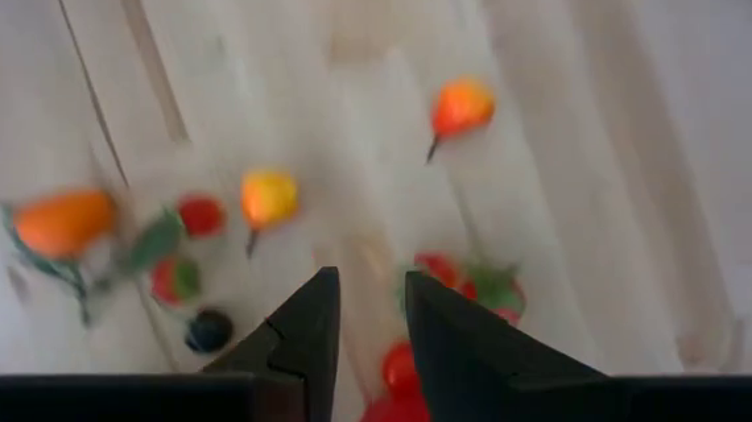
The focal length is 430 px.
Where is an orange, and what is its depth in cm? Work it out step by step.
Position in the image: (61, 222)
Edge pixels: (57, 194), (76, 256)
Size in the image = sqrt((76 - 57)**2 + (256 - 194)**2) = 65 px
True size ~ 3.4 cm
Depth = focal length * true size / size in the image = 430 * 3.4 / 65 = 22.5 cm
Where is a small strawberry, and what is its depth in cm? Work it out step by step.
Position in the image: (176, 274)
Edge pixels: (175, 256), (175, 306)
Size in the image = 306 - 256 = 50 px
True size ~ 2.8 cm
Depth = focal length * true size / size in the image = 430 * 2.8 / 50 = 24.1 cm
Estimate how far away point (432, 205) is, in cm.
23.8
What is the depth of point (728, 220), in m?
0.232
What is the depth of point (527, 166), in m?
0.235
